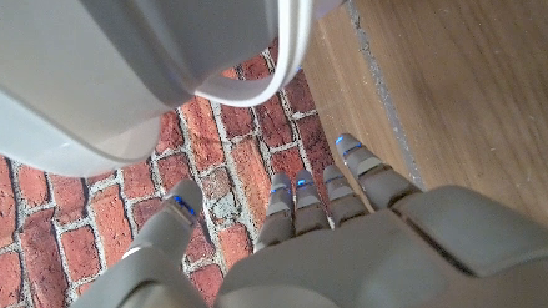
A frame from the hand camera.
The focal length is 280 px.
Does the point at (346,94) sit beyond the 20 cm mark from the camera? Answer yes or no.
Answer: yes
distance camera the point at (40,126)
(Unit: centimeters) Reply in plain English.
Answer: The camera sees the point at (40,126) at a depth of 7.2 cm.
Where along the depth axis is the point at (209,82), counting from the camera? (Unit: centimeters) Reply in plain English.
Answer: The distance from the camera to the point at (209,82) is 16.3 cm.
Tell me how far into the scene the point at (443,34) sits, measured from the camera. (Unit: centimeters) Reply in plain English.
Answer: From the viewpoint of this photo, the point at (443,34) is 18.2 cm away.
what depth is the point at (207,147) at
(Unit: centimeters) Reply in plain English.
Answer: From the viewpoint of this photo, the point at (207,147) is 53.3 cm away.
What's the 3D distance the point at (443,34) to the point at (40,126)? (Unit: centimeters) Reply in plain English.
Answer: The actual distance between the point at (443,34) and the point at (40,126) is close to 21.2 cm.
